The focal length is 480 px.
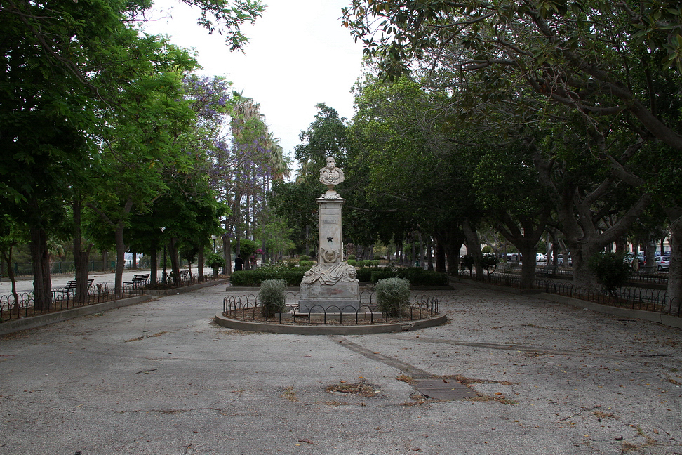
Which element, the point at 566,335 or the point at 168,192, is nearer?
the point at 566,335

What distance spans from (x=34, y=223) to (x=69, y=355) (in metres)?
4.52

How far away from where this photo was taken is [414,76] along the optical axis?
1722 centimetres

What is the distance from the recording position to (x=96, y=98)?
34.8 feet

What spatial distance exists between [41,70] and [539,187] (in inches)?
620

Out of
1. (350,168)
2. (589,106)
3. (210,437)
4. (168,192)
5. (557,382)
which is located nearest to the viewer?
(210,437)

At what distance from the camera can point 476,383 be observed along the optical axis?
667cm

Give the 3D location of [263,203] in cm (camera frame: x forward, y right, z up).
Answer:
(3481, -557, 174)

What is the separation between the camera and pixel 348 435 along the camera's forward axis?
4.84 m

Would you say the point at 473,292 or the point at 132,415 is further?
the point at 473,292

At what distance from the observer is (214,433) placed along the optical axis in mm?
4887

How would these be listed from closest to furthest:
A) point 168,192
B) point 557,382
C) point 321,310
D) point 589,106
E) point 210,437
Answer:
point 210,437 < point 557,382 < point 589,106 < point 321,310 < point 168,192

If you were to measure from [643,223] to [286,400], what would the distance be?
29118 millimetres

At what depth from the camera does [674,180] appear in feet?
33.2

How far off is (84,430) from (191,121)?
496 inches

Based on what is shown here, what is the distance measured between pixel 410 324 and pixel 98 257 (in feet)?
172

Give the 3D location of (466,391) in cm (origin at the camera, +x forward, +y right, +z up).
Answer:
(631, 163, -213)

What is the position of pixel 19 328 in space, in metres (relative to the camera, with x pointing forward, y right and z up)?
(11.55, -7.66, -2.40)

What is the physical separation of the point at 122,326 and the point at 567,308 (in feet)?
44.7

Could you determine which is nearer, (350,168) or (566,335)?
(566,335)

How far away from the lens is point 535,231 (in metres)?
21.8

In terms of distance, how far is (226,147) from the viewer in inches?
1005

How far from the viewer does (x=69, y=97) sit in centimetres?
969
